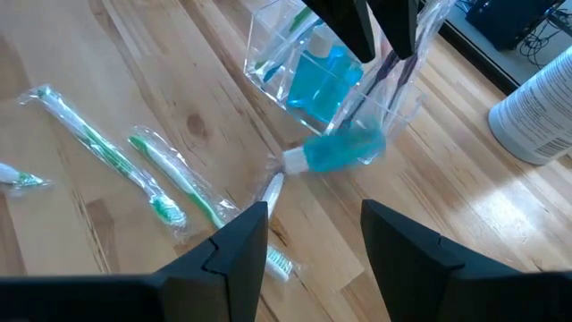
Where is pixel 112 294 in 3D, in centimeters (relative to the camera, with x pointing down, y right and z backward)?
(1.6, -2.2, -3.4)

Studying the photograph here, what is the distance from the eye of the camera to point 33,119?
25.0 cm

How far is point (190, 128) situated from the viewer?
0.288m

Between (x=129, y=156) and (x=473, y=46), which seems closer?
(x=129, y=156)

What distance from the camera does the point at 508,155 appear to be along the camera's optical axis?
398 mm

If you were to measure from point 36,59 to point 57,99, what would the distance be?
2.26 inches

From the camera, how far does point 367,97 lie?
0.277m

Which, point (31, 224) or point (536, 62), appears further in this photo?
point (536, 62)

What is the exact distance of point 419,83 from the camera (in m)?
0.430

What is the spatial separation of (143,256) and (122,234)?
0.024 metres

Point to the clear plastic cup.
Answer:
[326,76]

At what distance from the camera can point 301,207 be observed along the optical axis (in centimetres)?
27.7

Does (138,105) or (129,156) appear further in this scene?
(138,105)

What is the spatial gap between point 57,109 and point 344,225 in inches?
11.28

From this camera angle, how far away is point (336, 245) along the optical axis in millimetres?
266

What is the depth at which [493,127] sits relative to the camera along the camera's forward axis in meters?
0.410

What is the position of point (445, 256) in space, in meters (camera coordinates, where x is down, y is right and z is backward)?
(0.021, 0.034, -0.063)

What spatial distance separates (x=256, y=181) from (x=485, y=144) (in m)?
0.329
